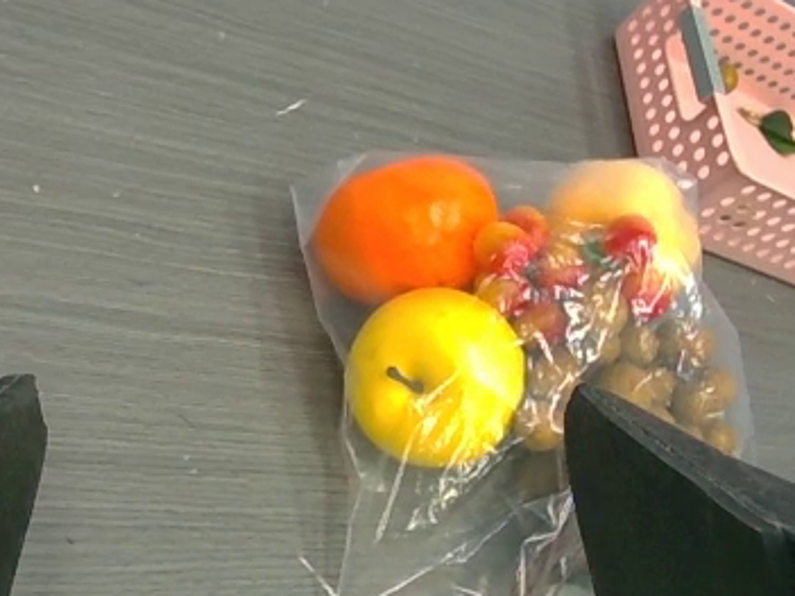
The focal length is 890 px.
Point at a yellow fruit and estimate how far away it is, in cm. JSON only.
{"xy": [438, 363], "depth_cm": 37.1}
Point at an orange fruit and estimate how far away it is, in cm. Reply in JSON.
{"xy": [397, 227], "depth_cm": 40.3}
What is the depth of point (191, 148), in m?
0.45
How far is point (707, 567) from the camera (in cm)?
9.5
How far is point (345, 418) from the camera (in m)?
0.41
